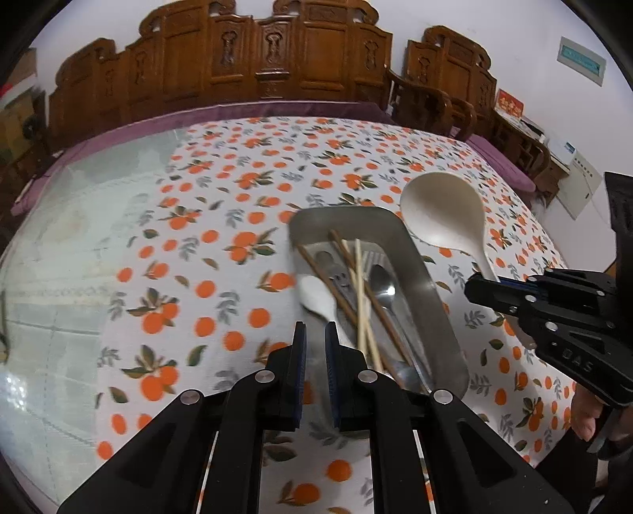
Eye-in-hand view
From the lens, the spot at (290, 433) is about 16.5 centimeters away.
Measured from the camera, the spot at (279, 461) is 14.9 centimeters away.
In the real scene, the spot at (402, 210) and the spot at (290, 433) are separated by 19.0 centimeters, point to point.
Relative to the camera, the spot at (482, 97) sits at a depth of 98.6 centimeters.
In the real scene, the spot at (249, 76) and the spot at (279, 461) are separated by 132.1 centimeters, point to point.
